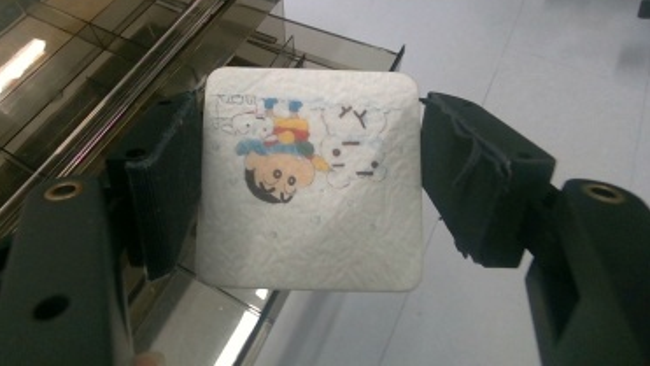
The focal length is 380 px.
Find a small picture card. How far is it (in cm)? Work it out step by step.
Pixel: (309, 216)
Endpoints: (203, 177), (420, 182)
Span in pixels = √((420 − 203)² + (182 − 177)²) = 217 px
Physical span ≈ 5.1 cm
Distance from the camera = focal length × physical span ÷ span in pixels = 380 × 5.1 ÷ 217 = 8.9 cm
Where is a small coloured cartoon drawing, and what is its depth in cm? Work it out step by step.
Pixel: (284, 163)
Endpoints: (245, 163), (308, 136)
Span in pixels = √((308 − 245)² + (163 − 136)²) = 69 px
Physical span ≈ 1.6 cm
Distance from the camera = focal length × physical span ÷ span in pixels = 380 × 1.6 ÷ 69 = 8.8 cm
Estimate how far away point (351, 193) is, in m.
0.086
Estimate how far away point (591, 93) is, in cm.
25.9
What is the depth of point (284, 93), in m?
0.090
